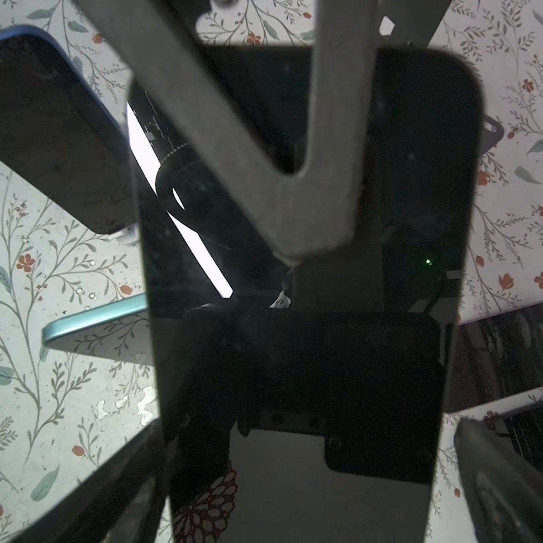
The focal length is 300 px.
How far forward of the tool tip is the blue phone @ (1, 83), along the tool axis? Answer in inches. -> 5.0 in or so.
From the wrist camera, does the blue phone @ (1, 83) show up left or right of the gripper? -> left
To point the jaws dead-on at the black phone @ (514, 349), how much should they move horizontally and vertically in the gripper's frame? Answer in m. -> Shift 0.192 m right and 0.113 m down.
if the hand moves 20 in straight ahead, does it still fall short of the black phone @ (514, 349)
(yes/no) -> no
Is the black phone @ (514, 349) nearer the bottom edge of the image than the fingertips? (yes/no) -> No.
